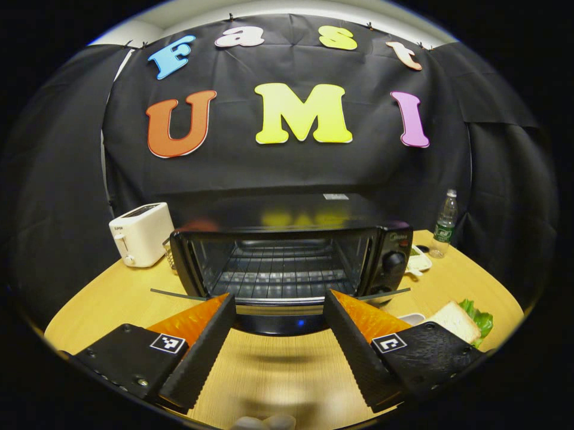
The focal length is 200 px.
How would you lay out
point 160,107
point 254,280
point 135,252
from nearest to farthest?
point 254,280
point 135,252
point 160,107

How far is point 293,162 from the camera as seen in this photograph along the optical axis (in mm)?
571

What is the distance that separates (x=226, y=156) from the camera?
55.6 cm

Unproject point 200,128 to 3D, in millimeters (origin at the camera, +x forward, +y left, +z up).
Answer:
(526, 284, 331)

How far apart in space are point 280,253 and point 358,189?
0.376m

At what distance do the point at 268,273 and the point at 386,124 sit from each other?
66.1cm

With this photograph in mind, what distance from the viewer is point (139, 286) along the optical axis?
0.308 m

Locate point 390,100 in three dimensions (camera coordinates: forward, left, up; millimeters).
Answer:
(523, -398, 501)

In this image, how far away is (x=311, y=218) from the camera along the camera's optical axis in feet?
0.766

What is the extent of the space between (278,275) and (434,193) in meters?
0.726

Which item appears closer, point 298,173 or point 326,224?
point 326,224

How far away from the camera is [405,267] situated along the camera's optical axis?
0.691 ft

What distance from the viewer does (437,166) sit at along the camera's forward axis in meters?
0.573

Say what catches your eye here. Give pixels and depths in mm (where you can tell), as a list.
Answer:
- door handle (278, 323)
- white toaster (141, 232): 363 mm
- black electric oven (284, 239): 200 mm

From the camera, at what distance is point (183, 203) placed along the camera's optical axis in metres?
0.582

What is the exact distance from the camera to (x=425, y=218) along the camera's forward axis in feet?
2.119

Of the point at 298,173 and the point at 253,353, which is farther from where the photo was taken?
the point at 298,173

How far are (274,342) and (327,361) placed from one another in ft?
0.282
